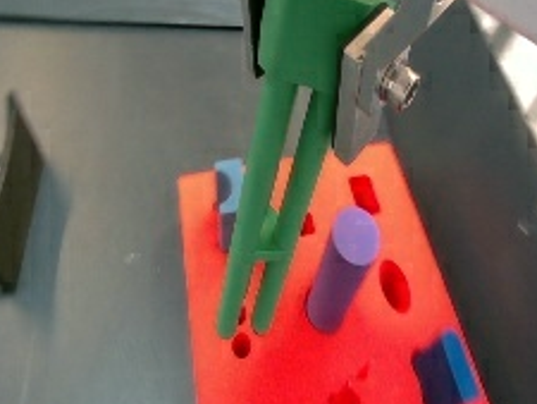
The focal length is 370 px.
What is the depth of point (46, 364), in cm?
31.7
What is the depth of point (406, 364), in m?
0.310
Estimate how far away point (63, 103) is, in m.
0.440
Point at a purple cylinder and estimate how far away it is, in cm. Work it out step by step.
Pixel: (352, 249)
Endpoints: (320, 262), (361, 277)
Size in pixels = √((361 - 320)² + (277 - 262)²) = 44 px
Real size ≈ 3.1 cm
Distance from the camera = focal length · real size / size in pixels = 370 · 3.1 / 44 = 26.1 cm
